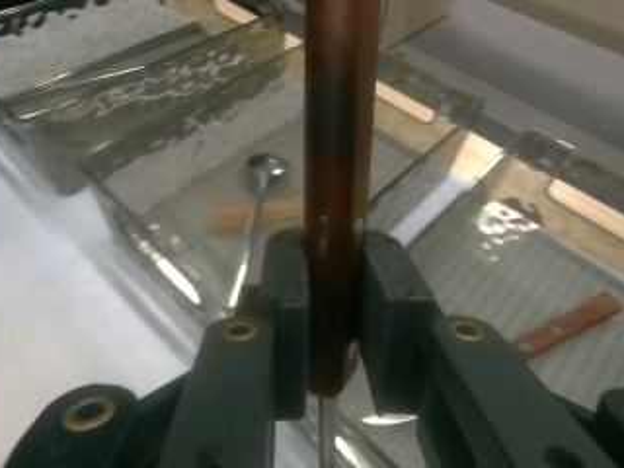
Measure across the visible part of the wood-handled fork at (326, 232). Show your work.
Real span ~ 1.3 cm
Edges: (305, 232), (365, 233)
Span in pixels = sqrt((365 - 305)**2 + (233 - 232)**2) = 60 px
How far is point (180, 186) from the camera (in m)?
0.35
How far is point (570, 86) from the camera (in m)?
1.75
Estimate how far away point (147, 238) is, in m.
0.24
